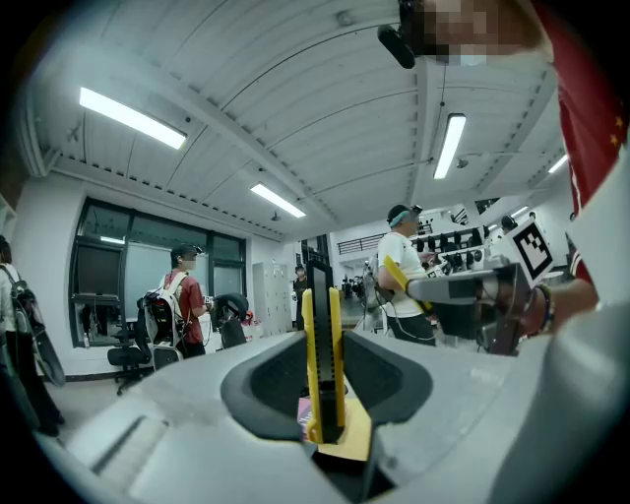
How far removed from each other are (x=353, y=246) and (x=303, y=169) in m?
3.110

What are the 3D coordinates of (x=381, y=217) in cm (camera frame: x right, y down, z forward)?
(151.0, -92.7, 334.0)

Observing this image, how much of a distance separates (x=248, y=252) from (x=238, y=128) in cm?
280.2

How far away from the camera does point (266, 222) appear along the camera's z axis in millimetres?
3607

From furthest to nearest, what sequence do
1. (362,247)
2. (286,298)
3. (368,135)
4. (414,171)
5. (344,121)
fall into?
(362,247), (286,298), (414,171), (368,135), (344,121)

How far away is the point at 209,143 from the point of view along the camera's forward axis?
4.127 ft

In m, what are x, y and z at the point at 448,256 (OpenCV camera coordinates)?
(2.352, 0.013, 2.185)

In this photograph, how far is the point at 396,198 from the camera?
2.970 meters

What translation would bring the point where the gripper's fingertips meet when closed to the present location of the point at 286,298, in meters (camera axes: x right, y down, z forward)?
(-0.798, 1.034, 3.498)

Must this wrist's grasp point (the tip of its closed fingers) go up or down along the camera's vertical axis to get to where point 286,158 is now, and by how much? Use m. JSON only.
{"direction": "up", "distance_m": 1.359}

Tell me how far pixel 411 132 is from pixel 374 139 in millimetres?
504

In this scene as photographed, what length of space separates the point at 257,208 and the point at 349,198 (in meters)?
1.935

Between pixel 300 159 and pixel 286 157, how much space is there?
0.191 metres

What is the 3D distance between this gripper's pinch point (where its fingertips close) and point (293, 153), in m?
2.130

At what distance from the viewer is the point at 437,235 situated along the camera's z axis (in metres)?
2.330

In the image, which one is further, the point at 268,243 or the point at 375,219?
the point at 268,243

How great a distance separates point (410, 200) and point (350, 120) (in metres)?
2.218

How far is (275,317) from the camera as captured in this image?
3.147 meters

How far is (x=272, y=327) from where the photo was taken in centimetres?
301.2

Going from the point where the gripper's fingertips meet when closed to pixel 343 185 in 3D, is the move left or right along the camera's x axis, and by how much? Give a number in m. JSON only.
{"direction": "right", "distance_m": 0.410}

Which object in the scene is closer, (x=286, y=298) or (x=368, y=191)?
(x=368, y=191)

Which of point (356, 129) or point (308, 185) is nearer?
point (356, 129)

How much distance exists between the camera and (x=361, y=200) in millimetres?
3024

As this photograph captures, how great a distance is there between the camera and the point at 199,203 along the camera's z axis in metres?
2.303

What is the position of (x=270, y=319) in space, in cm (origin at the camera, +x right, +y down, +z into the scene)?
(-105.3, 139.8, 301.7)

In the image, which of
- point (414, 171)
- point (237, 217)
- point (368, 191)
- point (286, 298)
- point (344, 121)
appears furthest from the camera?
point (286, 298)

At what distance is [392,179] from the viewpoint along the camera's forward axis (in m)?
2.335
